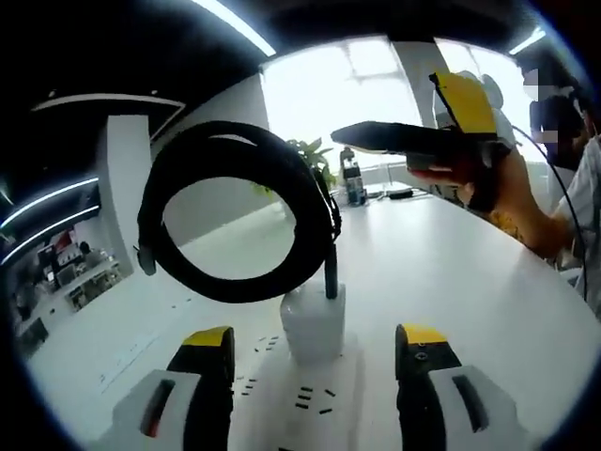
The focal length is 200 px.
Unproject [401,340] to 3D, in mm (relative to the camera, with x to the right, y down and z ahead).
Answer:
(50, 56, 89)

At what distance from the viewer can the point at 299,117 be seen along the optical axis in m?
2.049

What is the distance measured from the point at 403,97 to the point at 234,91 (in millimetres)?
2138

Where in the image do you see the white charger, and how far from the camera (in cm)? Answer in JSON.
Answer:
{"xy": [313, 324], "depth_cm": 10.6}

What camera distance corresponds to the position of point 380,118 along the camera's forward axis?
1868 millimetres

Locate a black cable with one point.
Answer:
(235, 221)

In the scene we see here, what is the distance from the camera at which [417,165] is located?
16.4 cm

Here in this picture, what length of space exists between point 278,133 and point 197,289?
2.459 meters

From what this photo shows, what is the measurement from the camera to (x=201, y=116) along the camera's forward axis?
2182mm

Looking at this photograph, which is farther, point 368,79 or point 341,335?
point 368,79

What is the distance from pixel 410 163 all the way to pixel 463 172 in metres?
0.057

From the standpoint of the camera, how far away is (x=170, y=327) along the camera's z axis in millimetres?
219

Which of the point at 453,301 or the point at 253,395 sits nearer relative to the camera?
the point at 253,395

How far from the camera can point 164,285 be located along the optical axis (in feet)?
1.269

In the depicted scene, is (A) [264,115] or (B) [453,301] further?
(A) [264,115]

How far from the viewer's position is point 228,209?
101.33 inches

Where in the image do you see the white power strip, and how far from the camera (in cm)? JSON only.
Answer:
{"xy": [305, 399], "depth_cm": 8.9}

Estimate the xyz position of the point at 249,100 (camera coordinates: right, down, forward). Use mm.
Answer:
(-770, -1740, 2017)

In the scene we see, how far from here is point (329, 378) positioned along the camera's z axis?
104mm

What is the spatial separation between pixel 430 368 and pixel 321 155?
86.2cm

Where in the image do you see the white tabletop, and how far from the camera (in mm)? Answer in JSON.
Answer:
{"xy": [470, 272], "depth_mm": 194}
